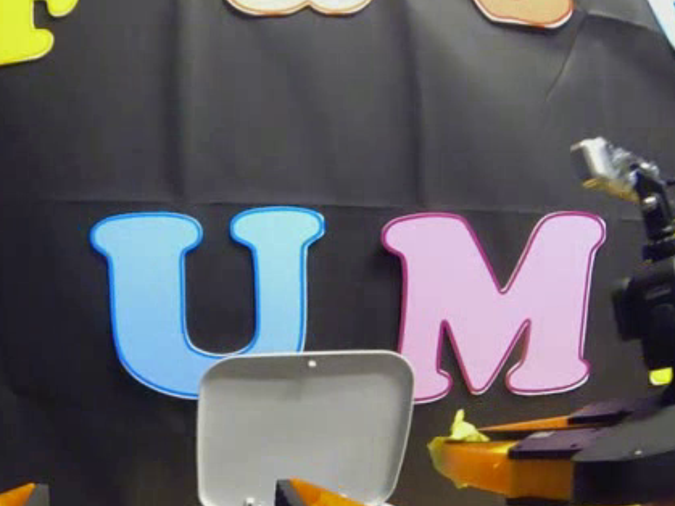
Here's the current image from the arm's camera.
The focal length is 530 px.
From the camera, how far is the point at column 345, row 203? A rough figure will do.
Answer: 736 mm
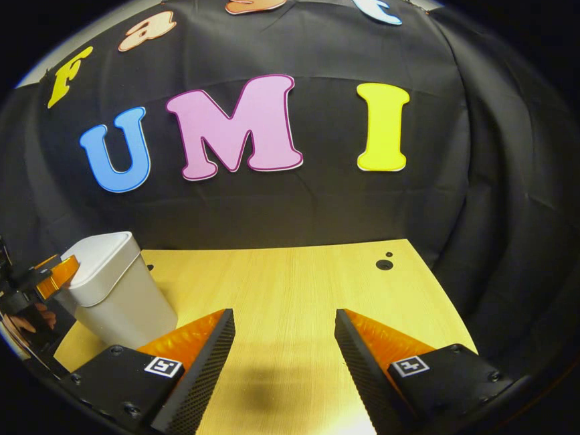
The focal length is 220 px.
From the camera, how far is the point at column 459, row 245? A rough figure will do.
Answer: 637 mm
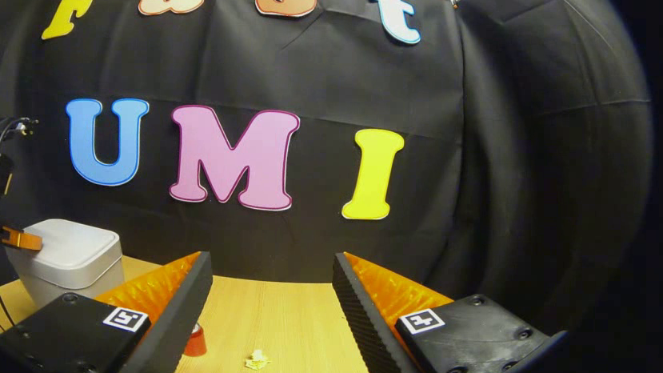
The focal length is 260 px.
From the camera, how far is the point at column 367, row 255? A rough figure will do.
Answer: 869 mm
